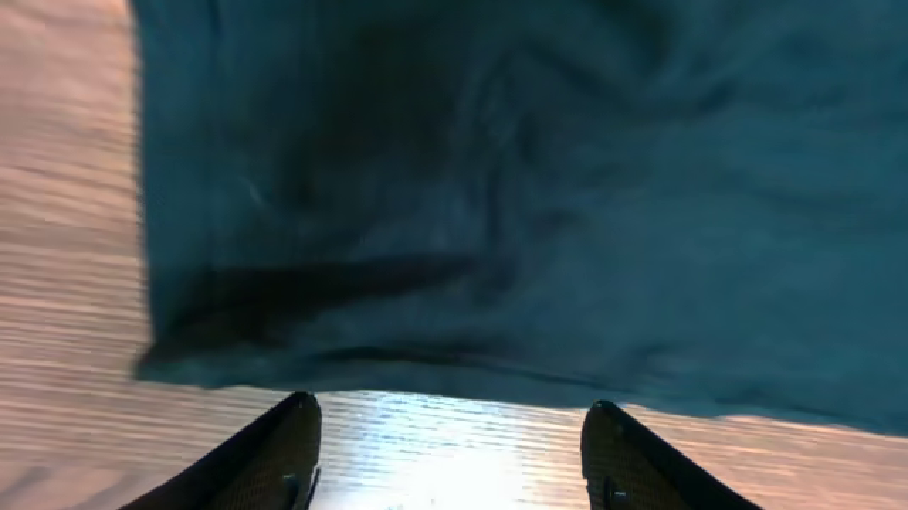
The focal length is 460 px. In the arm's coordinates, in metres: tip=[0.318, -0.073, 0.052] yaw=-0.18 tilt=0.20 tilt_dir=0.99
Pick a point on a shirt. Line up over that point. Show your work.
Shirt: pixel (538, 184)
Spot straight below the gripper: (439, 308)
Offset right in the image: about 0.030 m
Offset up in the image: about 0.040 m
Image right, in the arm's axes = (cos(yaw), sin(yaw)) = (cos(-0.18), sin(-0.18)) = (0.984, -0.179)
Image up, in the arm's axes = (-sin(yaw), cos(yaw)) = (0.179, 0.984)
Move = offset right * image right + offset up * image up = 0.030 * (0.984, -0.179) + 0.040 * (0.179, 0.984) = (0.037, 0.034) m
Target = tip + move = (0.318, -0.073) + (0.037, 0.034) = (0.355, -0.039) m
Distance to move = sqrt(0.037^2 + 0.034^2) = 0.050 m
Already lined up (within 0.02 m)? 0.050 >= 0.02, so no
